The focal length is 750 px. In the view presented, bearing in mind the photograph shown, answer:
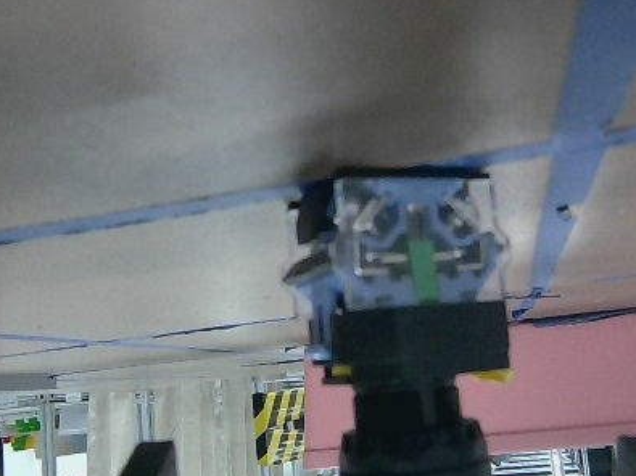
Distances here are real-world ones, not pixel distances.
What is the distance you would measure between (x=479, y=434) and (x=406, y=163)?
0.06 m

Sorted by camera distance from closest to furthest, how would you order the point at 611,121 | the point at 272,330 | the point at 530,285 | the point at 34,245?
1. the point at 611,121
2. the point at 34,245
3. the point at 530,285
4. the point at 272,330

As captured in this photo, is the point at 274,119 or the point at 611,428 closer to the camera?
the point at 274,119

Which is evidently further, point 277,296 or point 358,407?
point 277,296

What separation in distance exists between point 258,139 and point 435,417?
0.06 meters

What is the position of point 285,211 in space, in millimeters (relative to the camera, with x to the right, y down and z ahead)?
(-7, -6, 164)

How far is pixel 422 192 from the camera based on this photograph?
0.14 metres

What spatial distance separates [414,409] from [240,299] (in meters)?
0.17

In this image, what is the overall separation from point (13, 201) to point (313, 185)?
56 mm

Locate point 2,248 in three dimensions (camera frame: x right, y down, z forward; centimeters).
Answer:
(-7.3, 0.3, 17.8)

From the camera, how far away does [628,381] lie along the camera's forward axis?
0.57 metres

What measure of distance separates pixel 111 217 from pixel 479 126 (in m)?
0.08

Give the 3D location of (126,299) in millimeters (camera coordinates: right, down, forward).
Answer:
(-70, 23, 278)

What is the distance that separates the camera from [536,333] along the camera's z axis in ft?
1.97

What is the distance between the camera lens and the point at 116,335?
1.311 ft

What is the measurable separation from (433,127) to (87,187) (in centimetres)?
6.2

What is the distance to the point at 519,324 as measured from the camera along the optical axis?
60.3cm

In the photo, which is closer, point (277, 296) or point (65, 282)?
point (65, 282)

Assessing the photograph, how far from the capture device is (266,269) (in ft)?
0.79

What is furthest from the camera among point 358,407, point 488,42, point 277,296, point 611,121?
point 277,296

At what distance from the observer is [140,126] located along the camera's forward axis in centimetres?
11.0

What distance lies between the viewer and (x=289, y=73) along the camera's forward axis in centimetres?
9.6

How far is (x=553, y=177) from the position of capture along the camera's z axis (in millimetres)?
159
